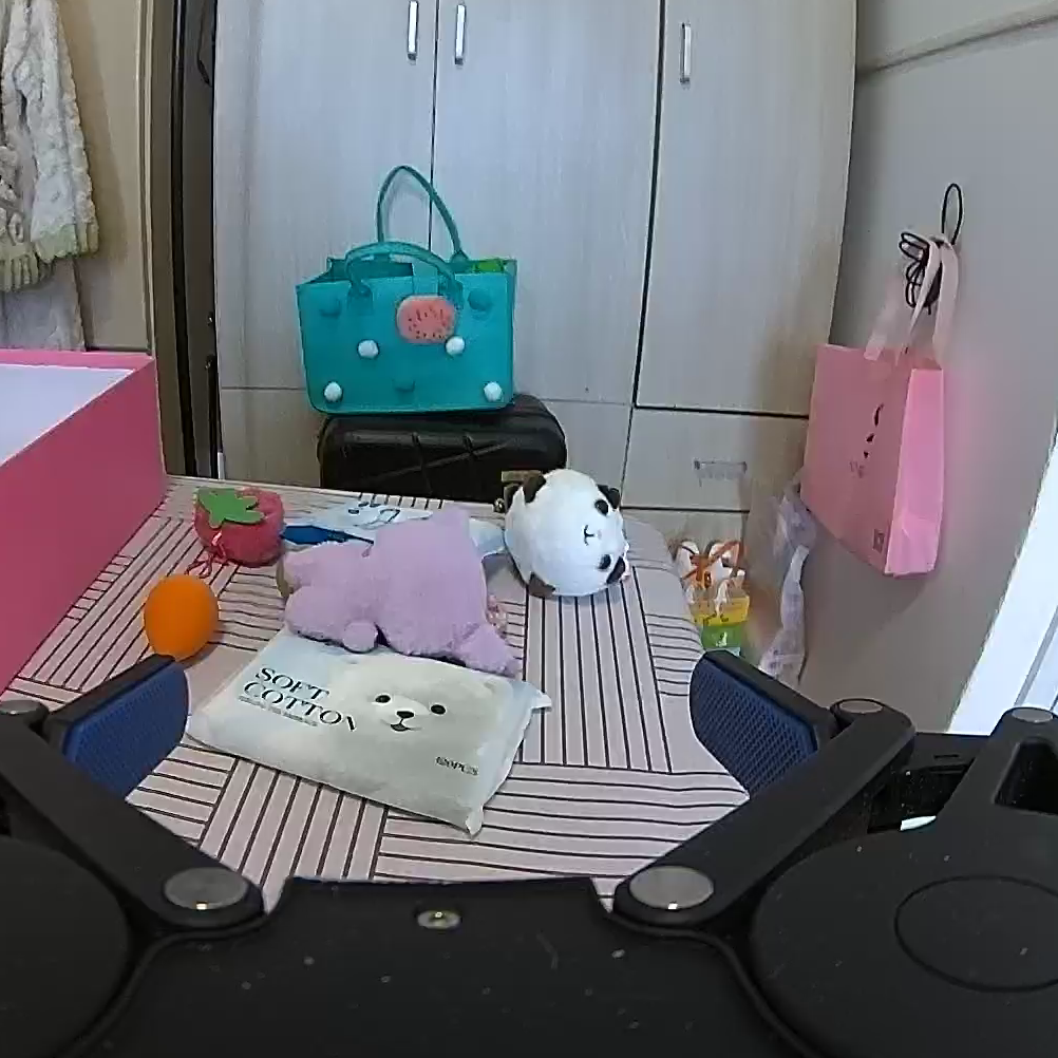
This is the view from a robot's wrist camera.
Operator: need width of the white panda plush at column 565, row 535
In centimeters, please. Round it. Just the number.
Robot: 7
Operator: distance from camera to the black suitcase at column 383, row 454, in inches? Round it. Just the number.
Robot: 41
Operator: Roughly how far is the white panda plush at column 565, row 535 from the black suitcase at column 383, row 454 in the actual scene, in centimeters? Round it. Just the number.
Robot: 65
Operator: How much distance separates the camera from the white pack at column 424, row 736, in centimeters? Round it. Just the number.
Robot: 31
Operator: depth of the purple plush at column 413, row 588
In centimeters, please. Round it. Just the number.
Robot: 37
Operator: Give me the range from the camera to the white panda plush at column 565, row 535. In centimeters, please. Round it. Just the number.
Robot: 43
